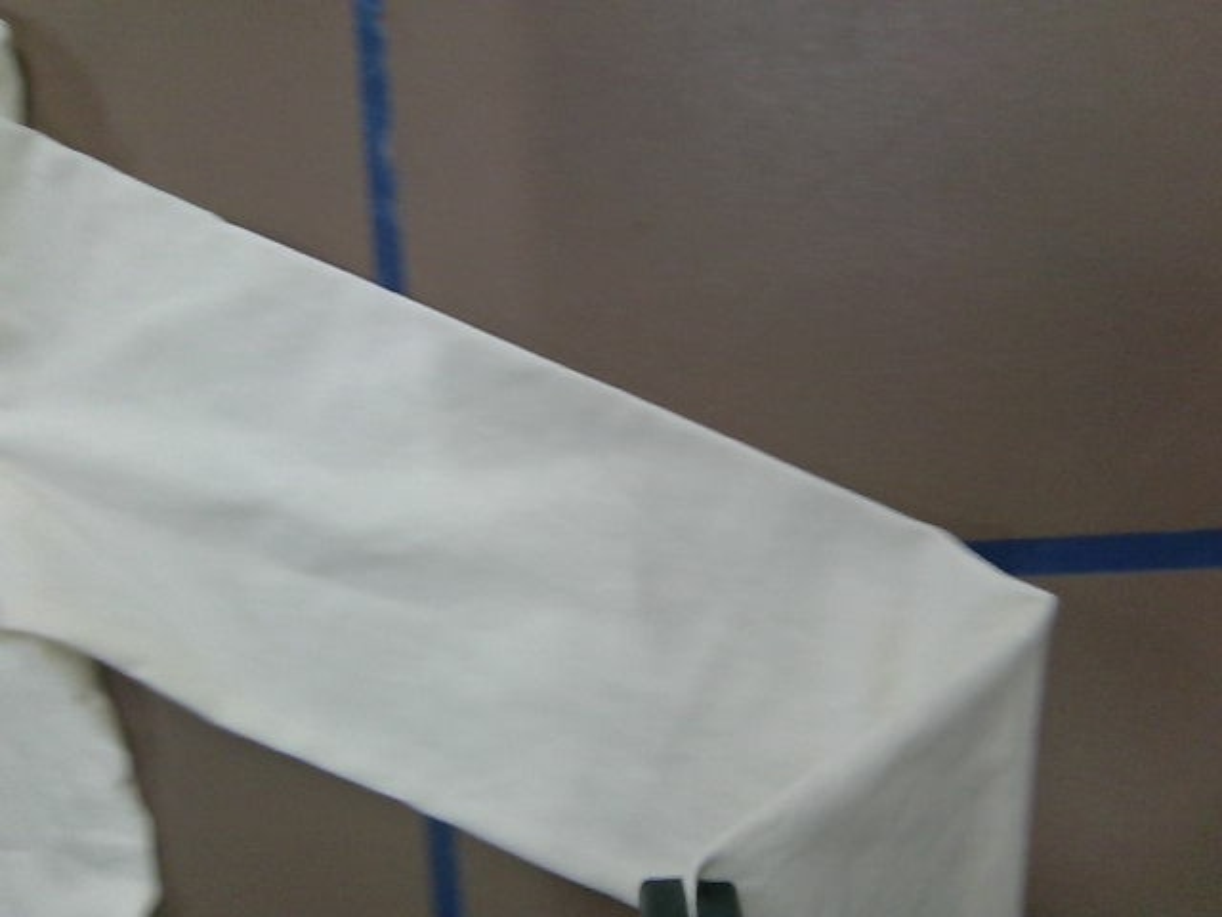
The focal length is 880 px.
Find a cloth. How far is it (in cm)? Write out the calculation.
Pixel: (422, 558)
Endpoints: (388, 794), (573, 372)
Apparent size = √((573 − 388)² + (794 − 372)²) = 461 px
Actual size ≈ 13.9 cm
Distance = focal length × actual size / apparent size = 880 × 13.9 / 461 = 26.5 cm
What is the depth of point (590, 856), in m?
0.250
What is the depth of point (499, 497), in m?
0.260
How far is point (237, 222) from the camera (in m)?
0.285
